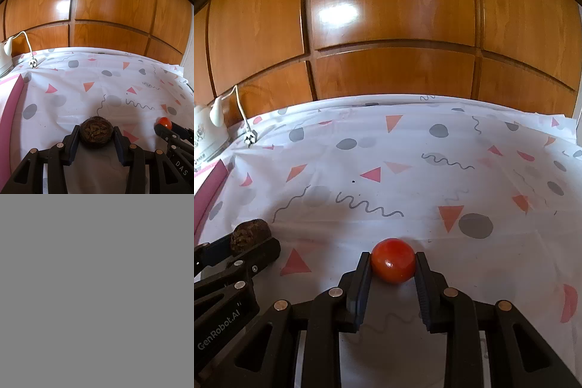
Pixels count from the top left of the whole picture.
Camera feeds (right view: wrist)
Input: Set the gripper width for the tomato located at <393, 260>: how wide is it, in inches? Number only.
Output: 1.1
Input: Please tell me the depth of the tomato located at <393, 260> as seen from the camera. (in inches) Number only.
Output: 4.3
